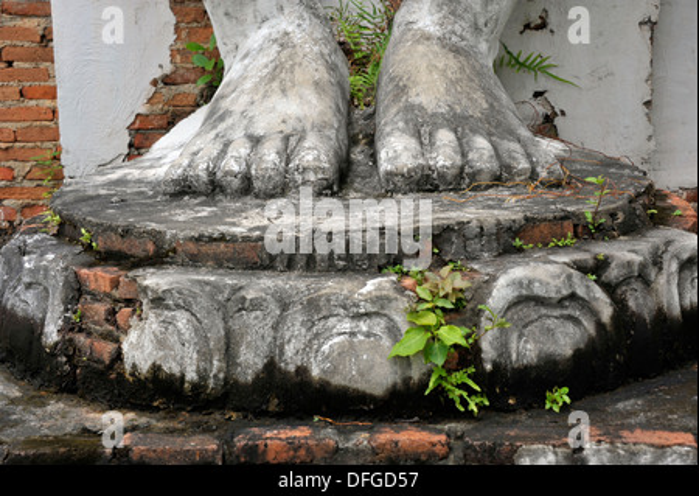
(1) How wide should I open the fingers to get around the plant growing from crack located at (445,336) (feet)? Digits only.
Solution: 0.7
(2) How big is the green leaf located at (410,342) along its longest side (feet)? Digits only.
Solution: 0.3
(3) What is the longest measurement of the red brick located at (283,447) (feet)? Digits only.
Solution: 0.6
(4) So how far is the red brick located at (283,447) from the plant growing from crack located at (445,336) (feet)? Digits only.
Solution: 1.2
